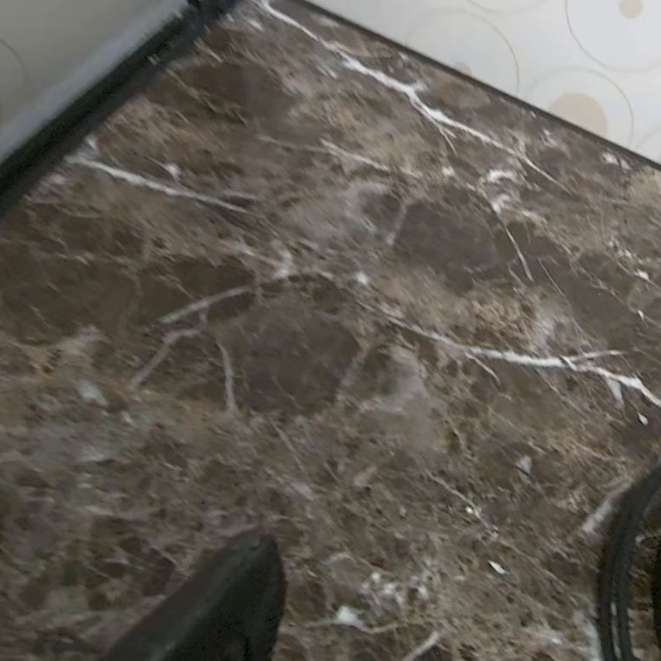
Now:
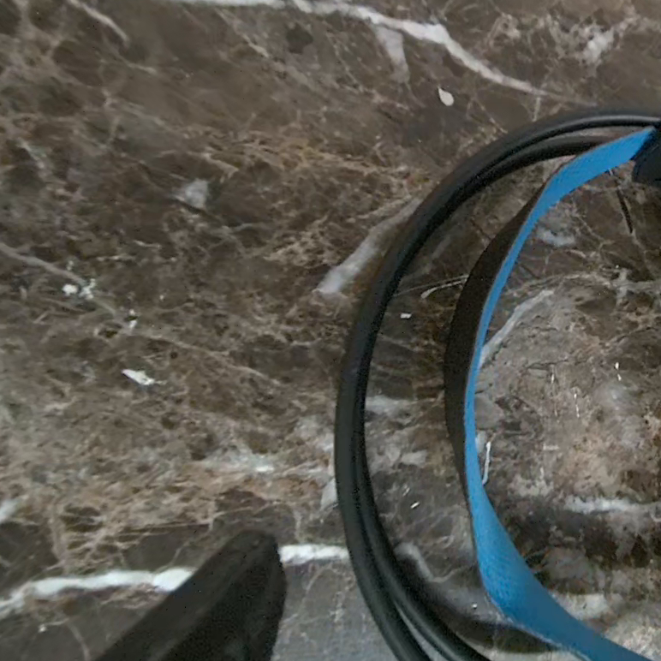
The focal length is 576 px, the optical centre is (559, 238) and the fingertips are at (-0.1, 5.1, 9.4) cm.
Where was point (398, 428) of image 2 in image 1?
[628, 629]
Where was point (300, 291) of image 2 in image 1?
[573, 527]
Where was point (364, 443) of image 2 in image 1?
[615, 634]
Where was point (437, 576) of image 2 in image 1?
out of view
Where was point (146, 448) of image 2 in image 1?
[499, 613]
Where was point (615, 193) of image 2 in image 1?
out of view
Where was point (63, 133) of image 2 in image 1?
[471, 426]
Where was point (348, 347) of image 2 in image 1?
[602, 566]
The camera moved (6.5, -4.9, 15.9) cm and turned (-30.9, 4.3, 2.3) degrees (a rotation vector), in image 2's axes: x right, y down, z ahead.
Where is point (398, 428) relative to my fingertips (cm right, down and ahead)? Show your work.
In image 1: (628, 629)
Lens distortion: small
Corrected for the turn = (628, 629) rotated by (30.9, -4.3, -2.3) degrees = (583, 268)
Shift in x = 583 - 398 = 185 px
Pixels from centre = 583 - 559 = 24 px
Depth = (focal length · move right - pixels from centre · move ahead) / shift = (576 · 6.5 - 24 · 15.9) / 185 = (3744 - 381.6) / 185 = 3362.4 / 185 = 18.2 cm
Right of the camera ≈ -5.1 cm
Down from the camera ≈ 5.6 cm
Offset = (right, down, depth) - fingertips = (-5.1, 5.6, 18.2) - (-0.1, 5.1, 9.4) = (-5.0, 0.5, 8.8) cm
Would the fingertips close on that exact spot? no
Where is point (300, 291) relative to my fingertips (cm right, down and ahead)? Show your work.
In image 1: (573, 527)
Lens distortion: small
Corrected for the turn = (573, 527) rotated by (30.9, -4.3, -2.3) degrees = (534, 195)
Shift in x = 534 - 300 = 234 px
Pixels from centre = 534 - 559 = -25 px
Depth = (focal length · move right - pixels from centre · move ahead) / shift = (576 · 6.5 - (-25) · 15.9) / 234 = (3744 - (-397.5)) / 234 = 4141.5 / 234 = 17.7 cm
Right of the camera = (x - centre x) · depth / focal length = (300 - 559) · 17.7 / 576 = -8.0 cm
Down from the camera = (y - centre y) · depth / focal length = (291 - 238) · 17.7 / 576 = 1.6 cm
Offset = (right, down, depth) - fingertips = (-8.0, 1.6, 17.7) - (-0.1, 5.1, 9.4) = (-7.9, -3.5, 8.3) cm
Would the fingertips close on that exact spot? no
